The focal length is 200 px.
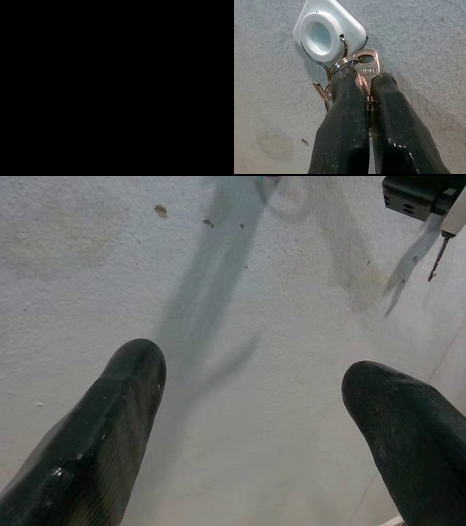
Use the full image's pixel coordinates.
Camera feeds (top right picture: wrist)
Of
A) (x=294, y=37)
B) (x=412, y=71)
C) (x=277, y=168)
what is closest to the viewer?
(x=412, y=71)

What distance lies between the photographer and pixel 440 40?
0.311ft

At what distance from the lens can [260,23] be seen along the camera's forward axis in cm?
16.0

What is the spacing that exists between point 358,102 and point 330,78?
0.234ft

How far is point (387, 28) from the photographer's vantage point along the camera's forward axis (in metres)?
0.10

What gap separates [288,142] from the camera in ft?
0.71

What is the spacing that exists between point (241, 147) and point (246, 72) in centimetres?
14.9

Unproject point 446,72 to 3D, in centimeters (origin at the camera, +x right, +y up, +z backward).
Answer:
(4.8, 0.7, -10.0)

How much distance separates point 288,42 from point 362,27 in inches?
2.60

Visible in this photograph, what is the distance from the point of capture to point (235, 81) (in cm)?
22.3

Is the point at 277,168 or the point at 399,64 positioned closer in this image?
the point at 399,64

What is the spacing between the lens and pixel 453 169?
122 millimetres

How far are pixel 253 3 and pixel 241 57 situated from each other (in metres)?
0.06

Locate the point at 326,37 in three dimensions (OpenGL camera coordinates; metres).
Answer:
(-0.014, 0.030, -0.122)

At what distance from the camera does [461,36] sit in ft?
0.29

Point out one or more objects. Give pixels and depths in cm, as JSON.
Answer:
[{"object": "white hook", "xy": [324, 34], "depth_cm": 12.2}]

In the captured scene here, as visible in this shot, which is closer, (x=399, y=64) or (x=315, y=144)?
(x=315, y=144)

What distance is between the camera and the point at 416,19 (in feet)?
0.32
